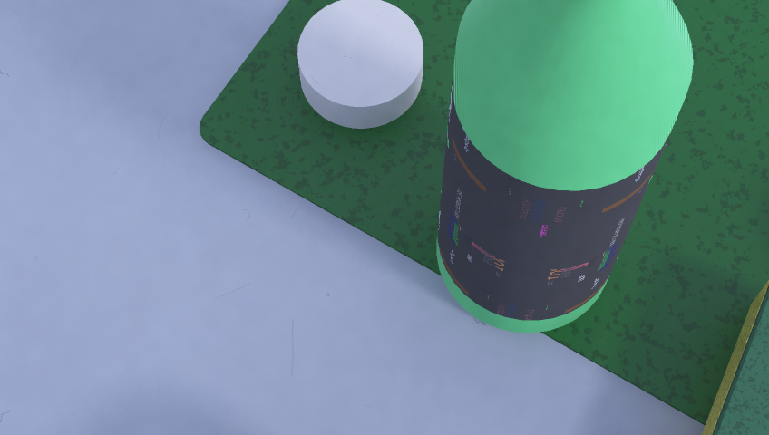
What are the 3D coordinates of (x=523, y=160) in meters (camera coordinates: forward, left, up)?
(0.399, -0.040, 0.016)

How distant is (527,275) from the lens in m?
0.48

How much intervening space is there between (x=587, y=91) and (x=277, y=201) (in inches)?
8.18

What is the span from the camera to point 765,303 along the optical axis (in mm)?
497

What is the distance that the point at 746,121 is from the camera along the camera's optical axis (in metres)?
0.57

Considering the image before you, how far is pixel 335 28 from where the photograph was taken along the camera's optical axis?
0.56 meters

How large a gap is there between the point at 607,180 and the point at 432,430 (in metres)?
0.15

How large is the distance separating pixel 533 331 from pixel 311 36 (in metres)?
0.15

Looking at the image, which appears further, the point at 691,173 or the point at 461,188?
the point at 691,173

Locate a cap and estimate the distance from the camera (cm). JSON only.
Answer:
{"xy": [360, 62], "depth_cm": 55.7}

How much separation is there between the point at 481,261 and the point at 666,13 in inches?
5.26

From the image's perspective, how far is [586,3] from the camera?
1.168 feet

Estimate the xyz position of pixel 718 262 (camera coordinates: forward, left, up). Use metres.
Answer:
(0.544, -0.132, -0.018)

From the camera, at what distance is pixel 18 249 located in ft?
1.79

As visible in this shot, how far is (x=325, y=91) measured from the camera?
0.55 metres

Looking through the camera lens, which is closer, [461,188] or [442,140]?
[461,188]

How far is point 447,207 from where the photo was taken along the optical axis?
48.3 centimetres
